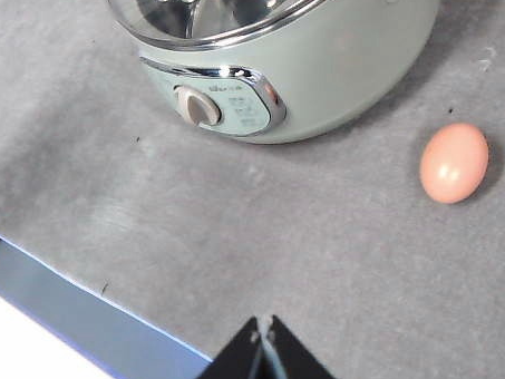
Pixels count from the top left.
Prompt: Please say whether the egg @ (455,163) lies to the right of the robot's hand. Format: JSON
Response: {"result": true}

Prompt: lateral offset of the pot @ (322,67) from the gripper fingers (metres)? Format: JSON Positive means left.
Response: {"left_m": -0.040}

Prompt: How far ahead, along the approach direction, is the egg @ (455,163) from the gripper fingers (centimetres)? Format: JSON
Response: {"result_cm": 21.5}

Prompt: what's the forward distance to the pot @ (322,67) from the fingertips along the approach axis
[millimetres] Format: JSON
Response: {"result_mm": 243}

